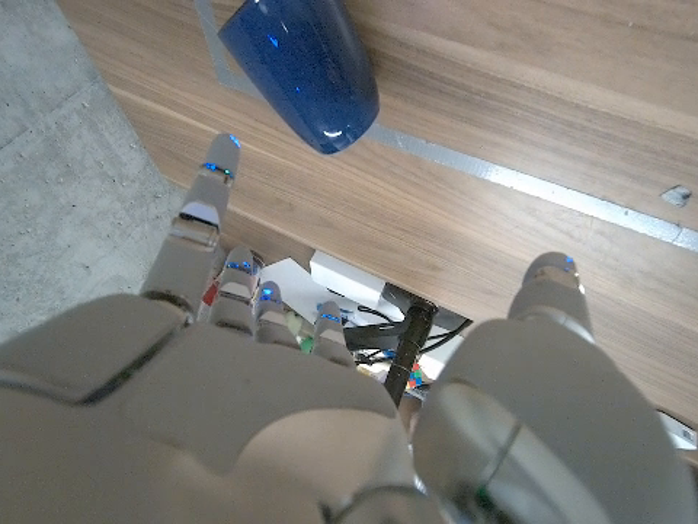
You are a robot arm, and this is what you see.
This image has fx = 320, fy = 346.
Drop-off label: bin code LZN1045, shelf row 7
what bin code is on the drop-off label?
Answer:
LZN1045
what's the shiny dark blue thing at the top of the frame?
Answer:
a cup
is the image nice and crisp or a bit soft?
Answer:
a bit soft
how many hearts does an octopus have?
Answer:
An octopus has three hearts.
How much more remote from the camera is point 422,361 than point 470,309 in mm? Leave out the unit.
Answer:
197
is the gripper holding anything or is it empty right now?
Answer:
empty
